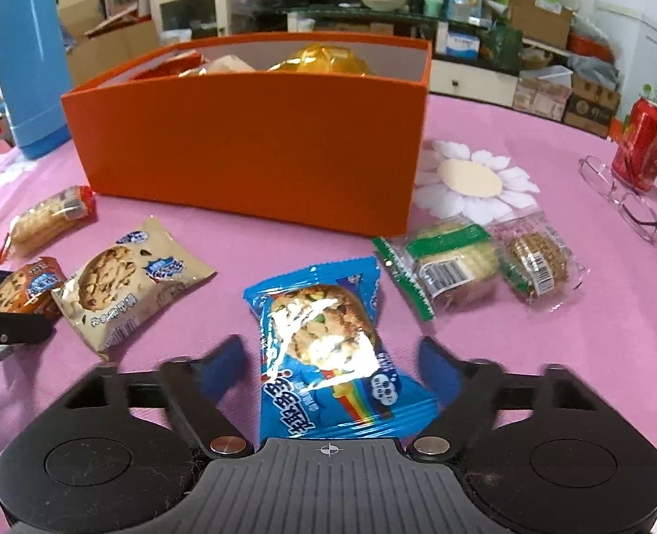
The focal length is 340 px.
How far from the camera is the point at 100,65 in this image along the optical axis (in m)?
1.07

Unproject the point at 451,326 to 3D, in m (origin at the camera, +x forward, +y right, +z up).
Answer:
(0.175, 0.065, -0.032)

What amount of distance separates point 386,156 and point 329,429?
0.449 feet

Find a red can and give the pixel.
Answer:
(642, 145)

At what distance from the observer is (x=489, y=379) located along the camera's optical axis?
8.1 centimetres

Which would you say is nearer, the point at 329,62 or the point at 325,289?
the point at 325,289

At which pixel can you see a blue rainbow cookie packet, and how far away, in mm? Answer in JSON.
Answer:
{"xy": [322, 335], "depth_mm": 127}

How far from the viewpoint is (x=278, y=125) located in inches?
7.07

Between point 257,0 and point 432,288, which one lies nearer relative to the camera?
point 432,288

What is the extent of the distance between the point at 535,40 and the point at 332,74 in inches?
63.98

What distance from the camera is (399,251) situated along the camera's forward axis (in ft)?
0.64

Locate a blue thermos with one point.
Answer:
[26,66]

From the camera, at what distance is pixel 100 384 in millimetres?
74

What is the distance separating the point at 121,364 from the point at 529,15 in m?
1.80

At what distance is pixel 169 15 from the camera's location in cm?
134.9

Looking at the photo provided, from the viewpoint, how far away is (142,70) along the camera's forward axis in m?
0.28

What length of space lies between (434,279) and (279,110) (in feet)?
0.40

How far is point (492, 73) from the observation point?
1.20 metres

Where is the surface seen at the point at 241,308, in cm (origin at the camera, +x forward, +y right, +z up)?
(18.4, -4.7, -2.3)

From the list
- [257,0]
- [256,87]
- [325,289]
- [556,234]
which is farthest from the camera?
[257,0]
